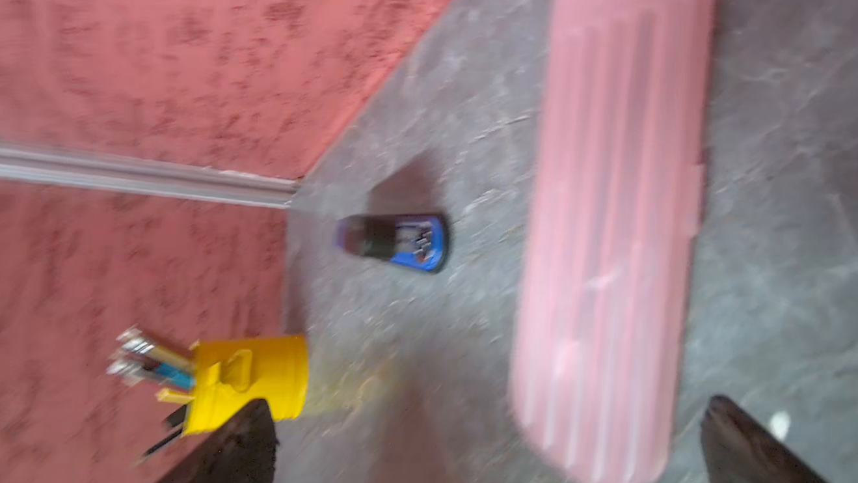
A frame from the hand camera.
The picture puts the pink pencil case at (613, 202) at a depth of 0.19 m.
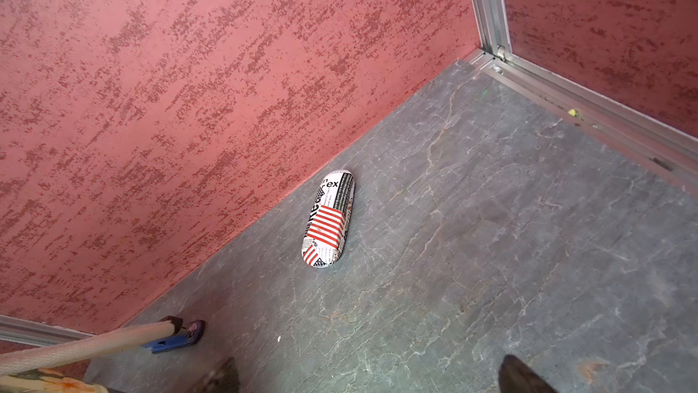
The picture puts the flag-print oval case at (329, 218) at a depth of 0.40 m.
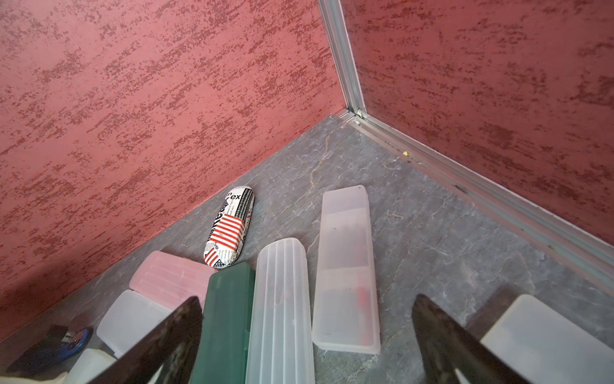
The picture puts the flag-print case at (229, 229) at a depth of 0.38 m.
